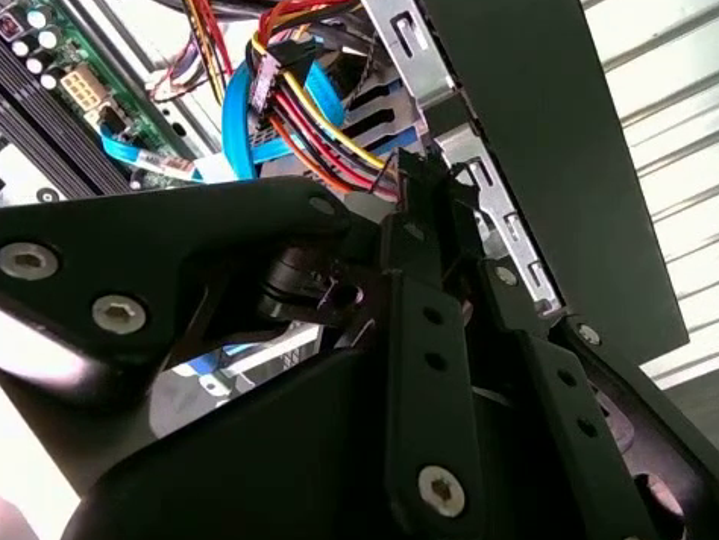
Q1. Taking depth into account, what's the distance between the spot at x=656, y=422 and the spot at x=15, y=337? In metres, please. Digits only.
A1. 0.098

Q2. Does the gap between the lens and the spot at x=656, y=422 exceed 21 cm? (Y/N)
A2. N.

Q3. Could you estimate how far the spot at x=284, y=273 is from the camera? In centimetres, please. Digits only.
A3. 10.9

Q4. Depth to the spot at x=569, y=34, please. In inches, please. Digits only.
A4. 5.8

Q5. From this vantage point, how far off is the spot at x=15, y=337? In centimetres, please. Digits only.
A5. 6.7

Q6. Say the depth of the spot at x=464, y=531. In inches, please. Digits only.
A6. 2.4

